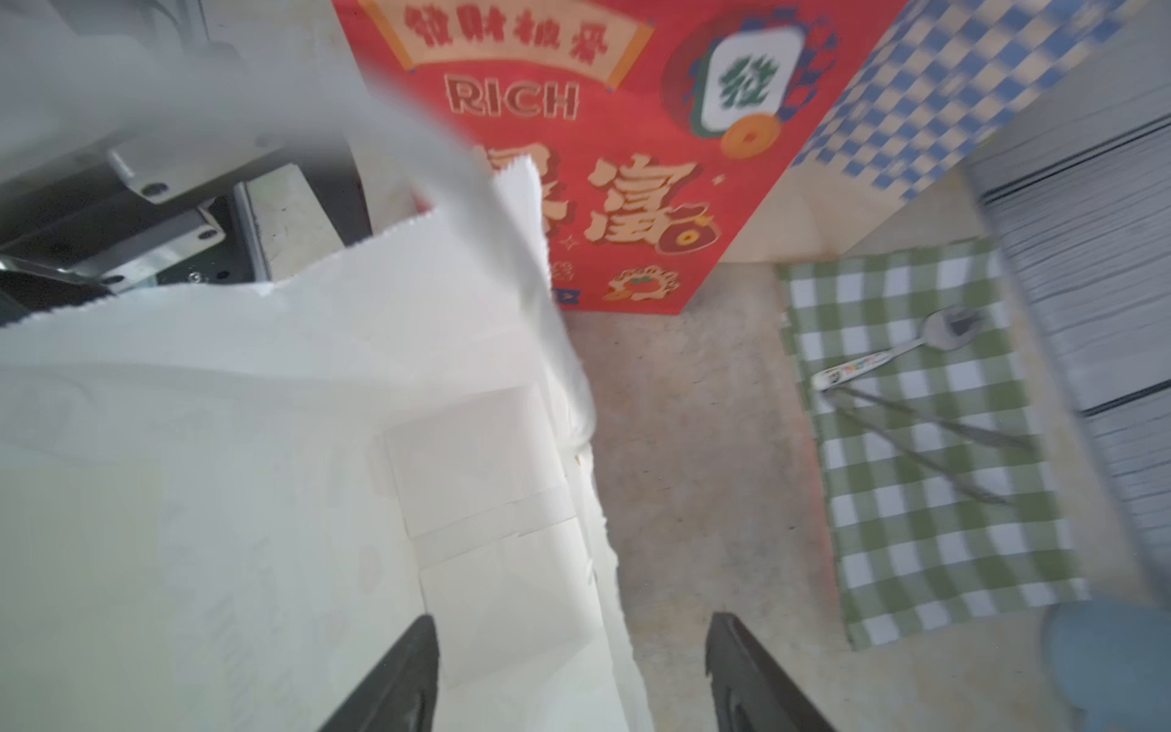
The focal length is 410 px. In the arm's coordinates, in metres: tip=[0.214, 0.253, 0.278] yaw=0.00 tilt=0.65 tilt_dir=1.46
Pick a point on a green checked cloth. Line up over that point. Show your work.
Green checked cloth: at (937, 557)
Spot straight below the gripper: (554, 511)
Offset right in the picture ≈ 0.335 m
Offset up in the picture ≈ -0.033 m
Picture right, in the arm's axes = (cos(yaw), sin(yaw)) = (cos(0.00), sin(0.00)) = (1.000, 0.000)
Picture up, in the arm's axes = (-sin(yaw), cos(yaw)) = (0.000, 1.000)
Move = offset right × picture right + offset up × picture up = 0.335 × (1.000, 0.000) + (-0.033) × (0.000, 1.000) = (0.335, -0.033) m
Goal = tip + move = (0.214, 0.253) + (0.335, -0.033) = (0.549, 0.220) m
Length of the move = √(0.335² + (-0.033)²) = 0.337 m
Lined up already (within 0.02 m)? 0.337 ≥ 0.02, so no
